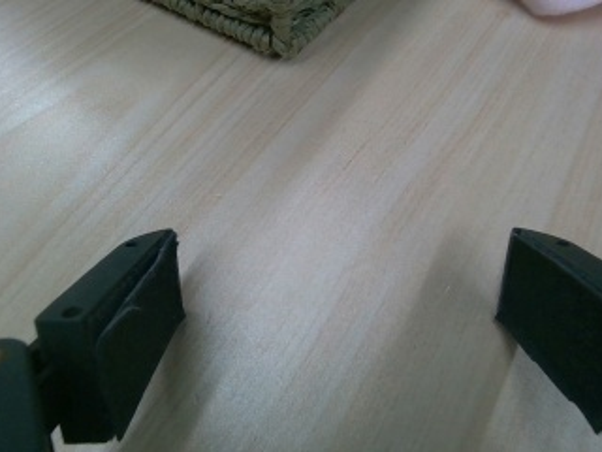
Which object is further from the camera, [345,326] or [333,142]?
[333,142]

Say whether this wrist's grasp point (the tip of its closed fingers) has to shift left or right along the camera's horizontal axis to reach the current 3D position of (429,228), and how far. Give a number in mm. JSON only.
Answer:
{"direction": "right", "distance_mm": 27}

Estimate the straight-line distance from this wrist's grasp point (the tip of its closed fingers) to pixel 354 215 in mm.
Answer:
12

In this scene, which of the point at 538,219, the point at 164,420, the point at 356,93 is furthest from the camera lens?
the point at 356,93

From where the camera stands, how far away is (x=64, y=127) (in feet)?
0.43

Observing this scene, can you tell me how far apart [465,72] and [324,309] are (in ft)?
0.33

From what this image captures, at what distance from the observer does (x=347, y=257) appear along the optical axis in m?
0.11

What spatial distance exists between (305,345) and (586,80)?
13.6 centimetres

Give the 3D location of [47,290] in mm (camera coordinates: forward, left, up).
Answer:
(102, 64, -16)

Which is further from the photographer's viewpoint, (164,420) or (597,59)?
(597,59)

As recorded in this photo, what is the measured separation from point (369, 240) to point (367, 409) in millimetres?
43

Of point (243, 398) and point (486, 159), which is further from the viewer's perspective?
point (486, 159)

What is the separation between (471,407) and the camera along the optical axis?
9.3 centimetres

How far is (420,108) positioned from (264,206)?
63 mm

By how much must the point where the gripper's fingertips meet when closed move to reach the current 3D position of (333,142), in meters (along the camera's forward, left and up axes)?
(0.015, -0.001, 0.034)

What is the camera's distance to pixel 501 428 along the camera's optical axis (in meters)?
0.09

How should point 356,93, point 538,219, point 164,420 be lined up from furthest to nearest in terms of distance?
point 356,93
point 538,219
point 164,420

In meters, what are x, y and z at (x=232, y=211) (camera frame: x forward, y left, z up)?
(0.117, 0.020, 0.004)

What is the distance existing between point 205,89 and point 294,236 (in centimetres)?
6.4

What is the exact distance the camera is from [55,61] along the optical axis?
14.5 centimetres

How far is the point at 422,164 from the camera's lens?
4.94 inches

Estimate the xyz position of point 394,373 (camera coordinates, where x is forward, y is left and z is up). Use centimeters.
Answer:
(9.7, -2.2, -3.5)

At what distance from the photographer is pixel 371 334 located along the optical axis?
0.331 ft

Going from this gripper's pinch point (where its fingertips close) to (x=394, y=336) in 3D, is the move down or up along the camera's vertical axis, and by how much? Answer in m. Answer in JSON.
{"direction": "down", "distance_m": 0.020}

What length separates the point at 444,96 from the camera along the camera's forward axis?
0.14 meters

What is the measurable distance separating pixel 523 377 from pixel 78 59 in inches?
6.74

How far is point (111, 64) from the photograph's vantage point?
0.14m
